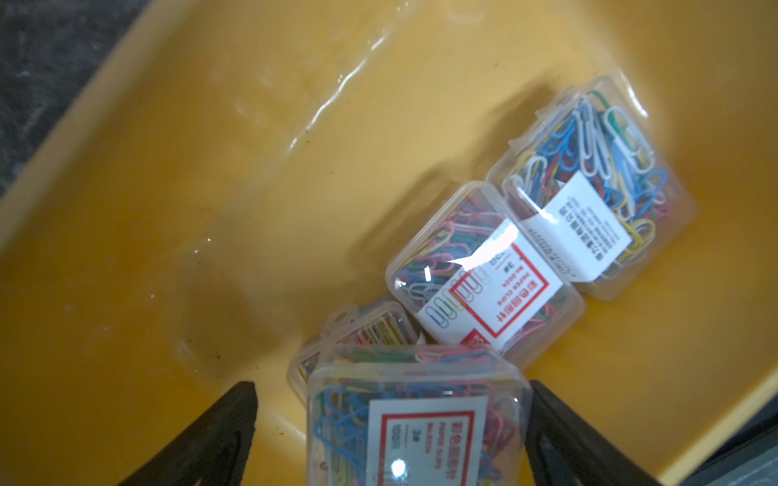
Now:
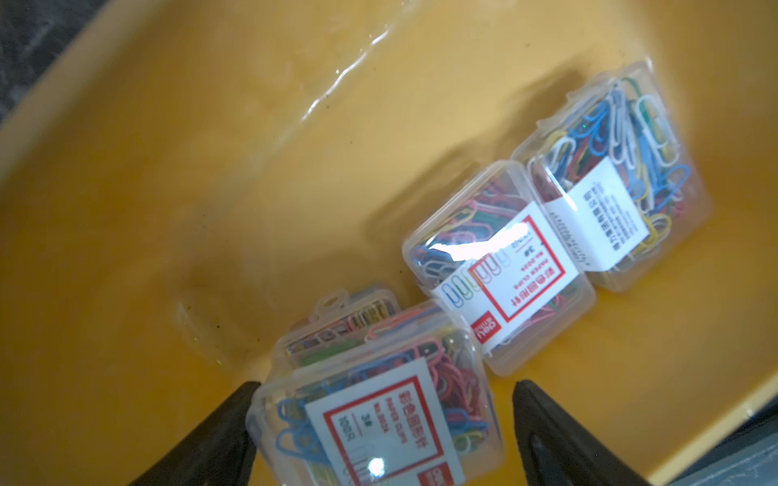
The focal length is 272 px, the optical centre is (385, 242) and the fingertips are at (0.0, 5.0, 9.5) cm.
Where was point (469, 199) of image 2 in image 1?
[445, 221]
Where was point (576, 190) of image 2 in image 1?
[550, 206]
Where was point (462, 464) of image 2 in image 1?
out of view
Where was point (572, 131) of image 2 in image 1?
[541, 150]
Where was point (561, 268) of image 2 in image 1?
[544, 280]
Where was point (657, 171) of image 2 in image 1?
[633, 178]
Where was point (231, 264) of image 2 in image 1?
[226, 300]
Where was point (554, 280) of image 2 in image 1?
[537, 292]
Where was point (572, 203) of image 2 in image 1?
[550, 217]
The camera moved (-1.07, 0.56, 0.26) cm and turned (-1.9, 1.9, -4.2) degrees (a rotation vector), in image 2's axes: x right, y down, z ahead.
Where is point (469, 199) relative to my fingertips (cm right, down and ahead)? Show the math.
Match in image 1: (445, 221)
Lens distortion: small
With the camera's turn undone = (445, 221) rotated by (1.9, -1.9, 4.2) degrees = (437, 216)
Parallax in x = 437 - 469 = -32 px
Pixels from centre = 437 - 385 = 52 px
Depth = (focal length * move right - pixels from centre * move ahead) / parallax = (272 * (-1.07) - 52 * 0.26) / (-32) = (-291.04 - 13.52) / (-32) = -304.56 / (-32) = 9.5 cm
Right of the camera = (x - centre x) * depth / focal length = (469 - 385) * 9.5 / 272 = 2.9 cm
Down from the camera = (y - centre y) * depth / focal length = (199 - 242) * 9.5 / 272 = -1.5 cm
From the fingertips = (right, down, depth) - fingertips = (2.9, -1.5, 9.5) - (0.0, 5.0, 9.5) = (2.9, -6.5, 0.0) cm
Would the fingertips close on that exact spot? no
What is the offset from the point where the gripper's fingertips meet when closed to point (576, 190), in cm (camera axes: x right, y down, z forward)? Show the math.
Match in image 1: (550, 206)
Lens distortion: small
With the camera's turn undone = (550, 206) rotated by (1.9, -1.9, 4.2) degrees = (541, 209)
Parallax in x = 541 - 576 = -35 px
Pixels from centre = 541 - 385 = 156 px
Depth = (focal length * move right - pixels from centre * move ahead) / parallax = (272 * (-1.07) - 156 * 0.26) / (-35) = (-291.04 - 40.56) / (-35) = -331.6 / (-35) = 9.5 cm
Right of the camera = (x - centre x) * depth / focal length = (576 - 385) * 9.5 / 272 = 6.7 cm
Down from the camera = (y - centre y) * depth / focal length = (190 - 242) * 9.5 / 272 = -1.8 cm
From the fingertips = (right, down, depth) - fingertips = (6.7, -1.8, 9.5) - (0.0, 5.0, 9.5) = (6.7, -6.8, 0.0) cm
Would the fingertips close on that exact spot? no
